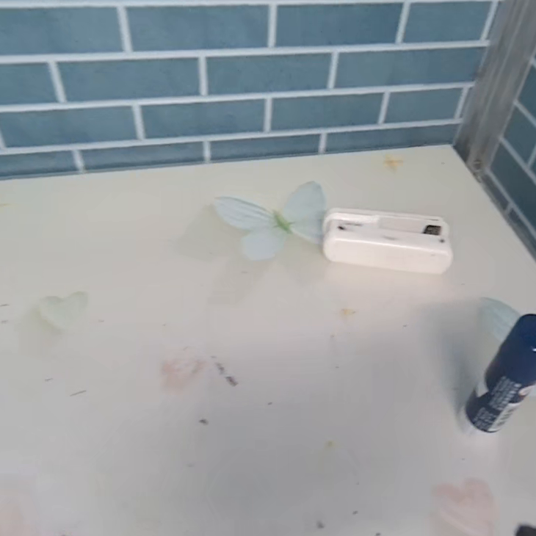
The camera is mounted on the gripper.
How long does the white case measure from end to end? (Unit: m) Answer in a sentence.
=> Measured along its longest side, the white case is about 0.105 m.
Tell me the width of the white case in the real world. (Unit: m) Answer in a sentence.
=> To grasp the white case, the gripper must open about 0.045 m.
Of the upright blue tube and the white case, which one is farther from the camera? Answer in a sentence.
=> Measured from the camera, the farther of the white case and the upright blue tube is the white case.
